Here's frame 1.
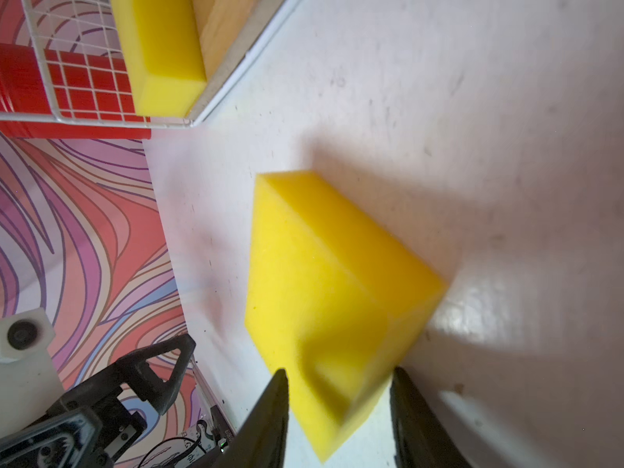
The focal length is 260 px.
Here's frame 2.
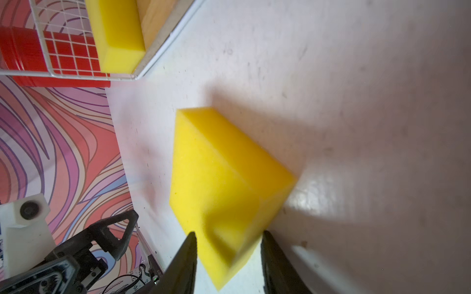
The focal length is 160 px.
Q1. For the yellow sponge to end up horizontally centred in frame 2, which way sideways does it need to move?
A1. right

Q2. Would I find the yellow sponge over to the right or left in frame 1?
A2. left

